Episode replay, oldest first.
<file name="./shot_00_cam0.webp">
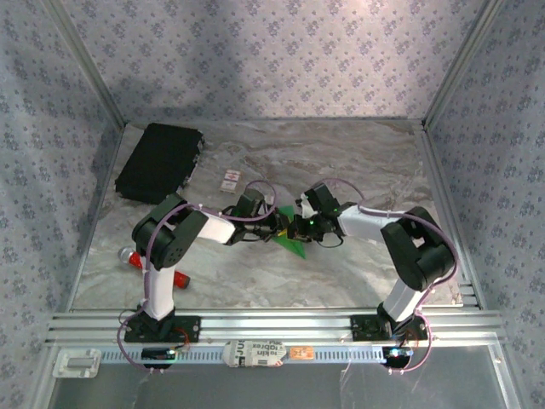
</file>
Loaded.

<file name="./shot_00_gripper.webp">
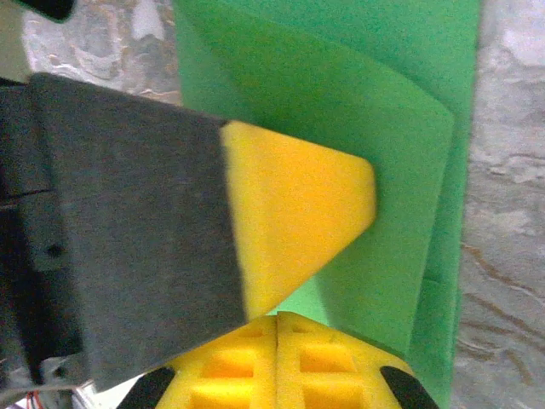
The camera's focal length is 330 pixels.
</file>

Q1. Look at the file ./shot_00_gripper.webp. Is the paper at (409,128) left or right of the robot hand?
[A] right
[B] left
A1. A

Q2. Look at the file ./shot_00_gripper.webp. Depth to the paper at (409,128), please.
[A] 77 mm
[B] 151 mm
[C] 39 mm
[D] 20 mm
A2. A

